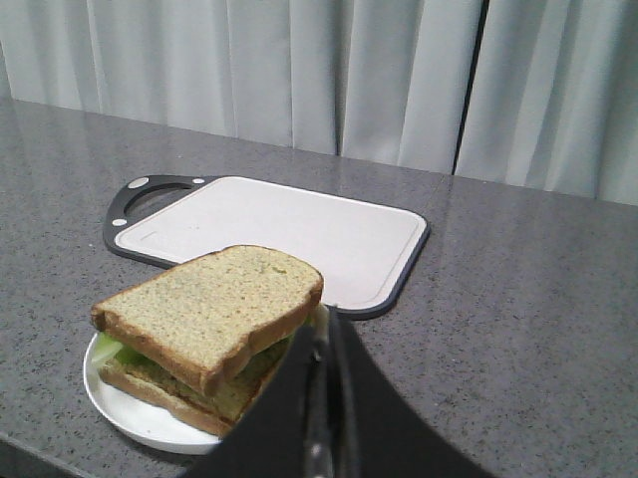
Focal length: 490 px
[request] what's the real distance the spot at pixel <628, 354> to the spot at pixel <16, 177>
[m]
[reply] 0.748 m.
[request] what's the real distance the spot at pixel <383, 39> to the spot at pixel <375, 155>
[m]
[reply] 0.182 m.
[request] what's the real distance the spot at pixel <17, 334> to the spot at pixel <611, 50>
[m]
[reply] 0.726 m.
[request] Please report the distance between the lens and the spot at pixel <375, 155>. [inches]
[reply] 32.5 in.
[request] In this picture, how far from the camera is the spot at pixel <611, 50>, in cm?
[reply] 62.9 cm.
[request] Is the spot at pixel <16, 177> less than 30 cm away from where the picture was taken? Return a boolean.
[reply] False
